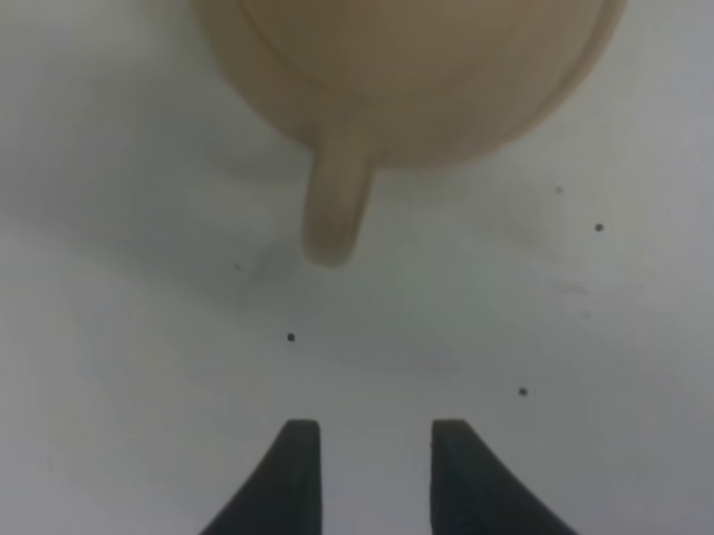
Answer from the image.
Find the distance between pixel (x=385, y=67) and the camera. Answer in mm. 190mm.
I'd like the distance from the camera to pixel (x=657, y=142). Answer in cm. 18.7cm.
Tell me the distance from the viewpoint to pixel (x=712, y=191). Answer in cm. 18.8cm.
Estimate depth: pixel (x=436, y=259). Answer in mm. 212mm.
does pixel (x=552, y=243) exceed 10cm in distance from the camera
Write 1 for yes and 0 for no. 1
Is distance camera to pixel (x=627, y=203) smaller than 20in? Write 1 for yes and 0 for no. 1
